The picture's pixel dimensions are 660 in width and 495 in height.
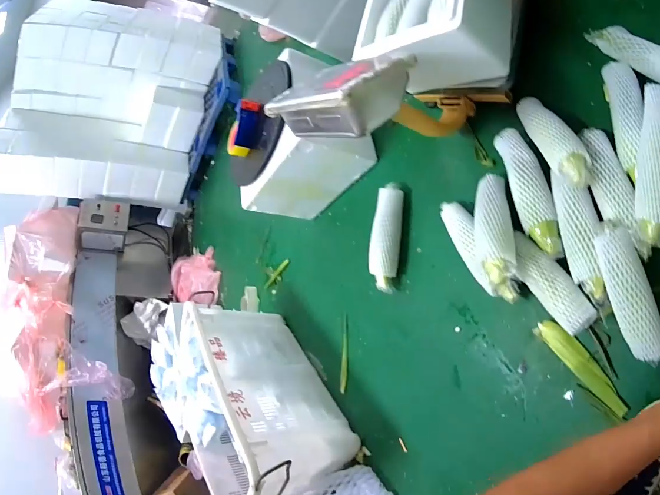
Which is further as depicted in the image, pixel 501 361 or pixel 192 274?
pixel 192 274

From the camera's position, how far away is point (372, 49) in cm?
62.0

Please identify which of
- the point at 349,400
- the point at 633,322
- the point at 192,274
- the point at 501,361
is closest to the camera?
the point at 633,322

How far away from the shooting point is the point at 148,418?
164.5cm

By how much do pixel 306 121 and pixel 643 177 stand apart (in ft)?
1.73

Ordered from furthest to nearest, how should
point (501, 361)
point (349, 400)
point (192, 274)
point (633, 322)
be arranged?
1. point (192, 274)
2. point (349, 400)
3. point (501, 361)
4. point (633, 322)

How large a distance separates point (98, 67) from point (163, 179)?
3.091ft

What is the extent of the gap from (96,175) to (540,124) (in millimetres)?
2412

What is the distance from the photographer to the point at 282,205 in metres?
1.06

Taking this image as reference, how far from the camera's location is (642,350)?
367 millimetres

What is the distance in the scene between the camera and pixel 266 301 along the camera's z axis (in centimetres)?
142.6

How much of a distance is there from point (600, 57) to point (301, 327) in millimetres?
1162

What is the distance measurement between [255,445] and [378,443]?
1.096 feet

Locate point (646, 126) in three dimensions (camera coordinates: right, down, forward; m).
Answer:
(0.450, -0.193, 0.356)

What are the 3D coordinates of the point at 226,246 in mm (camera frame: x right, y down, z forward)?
(-563, -12, 1917)

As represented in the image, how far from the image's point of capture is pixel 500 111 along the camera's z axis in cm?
66.0

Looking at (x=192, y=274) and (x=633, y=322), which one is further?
(x=192, y=274)

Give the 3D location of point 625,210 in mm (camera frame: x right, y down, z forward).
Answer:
(436, -64, 409)

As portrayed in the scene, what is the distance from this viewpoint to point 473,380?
660 millimetres

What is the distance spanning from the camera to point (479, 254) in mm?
585

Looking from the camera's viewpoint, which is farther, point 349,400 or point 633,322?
point 349,400

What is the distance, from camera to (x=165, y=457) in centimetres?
154.4

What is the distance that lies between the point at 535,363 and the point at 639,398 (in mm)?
213
